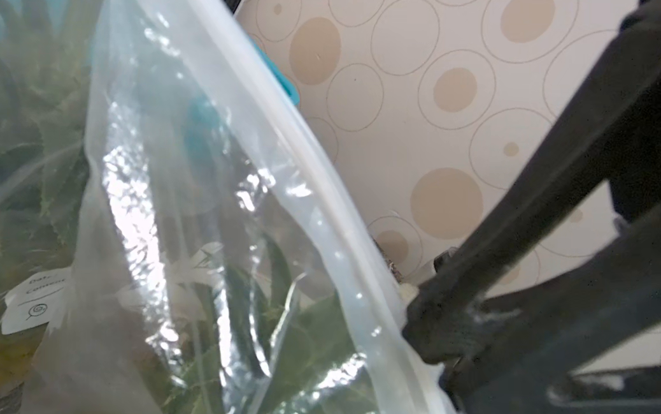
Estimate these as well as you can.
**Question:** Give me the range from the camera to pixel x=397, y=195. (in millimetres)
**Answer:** 774 mm.

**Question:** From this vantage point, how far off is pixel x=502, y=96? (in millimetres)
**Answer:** 683 mm.

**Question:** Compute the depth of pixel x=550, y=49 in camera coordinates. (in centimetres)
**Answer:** 65.1 cm.

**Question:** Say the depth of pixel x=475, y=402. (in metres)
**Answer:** 0.092 m.

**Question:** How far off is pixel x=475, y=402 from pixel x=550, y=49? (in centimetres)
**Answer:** 64.5 cm.

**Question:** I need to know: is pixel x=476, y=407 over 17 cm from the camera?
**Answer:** No.

